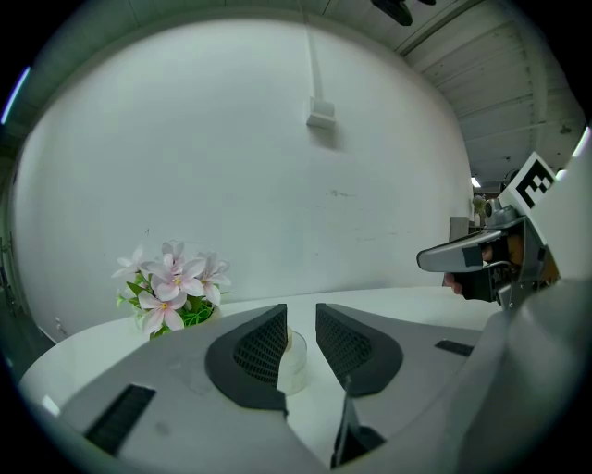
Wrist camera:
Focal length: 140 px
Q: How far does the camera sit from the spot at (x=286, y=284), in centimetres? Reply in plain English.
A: The estimated depth of the spot at (x=286, y=284) from the camera is 38.7 cm.
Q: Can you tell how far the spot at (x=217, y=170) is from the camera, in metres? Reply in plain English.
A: Seen from the camera, the spot at (x=217, y=170) lies at a depth of 0.314 m.
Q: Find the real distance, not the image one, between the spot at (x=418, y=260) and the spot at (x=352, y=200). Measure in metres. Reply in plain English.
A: Going straight from the spot at (x=418, y=260) to the spot at (x=352, y=200) covers 0.314 m.
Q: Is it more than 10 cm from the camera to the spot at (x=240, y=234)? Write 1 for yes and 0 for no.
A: 1
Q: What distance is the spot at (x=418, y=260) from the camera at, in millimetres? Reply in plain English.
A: Along the camera's viewing axis, the spot at (x=418, y=260) is 147 mm out.
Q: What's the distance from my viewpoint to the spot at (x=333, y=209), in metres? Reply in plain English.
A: The spot at (x=333, y=209) is at a depth of 0.407 m.
